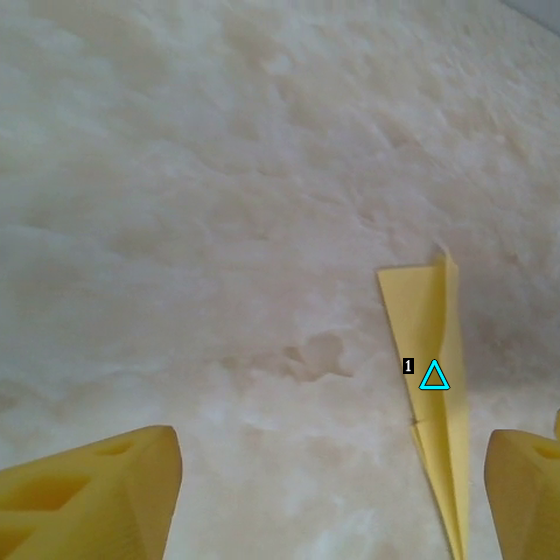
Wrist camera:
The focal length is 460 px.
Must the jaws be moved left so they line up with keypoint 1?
No
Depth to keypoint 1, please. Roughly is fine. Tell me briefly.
The camera is 30 cm from keypoint 1.
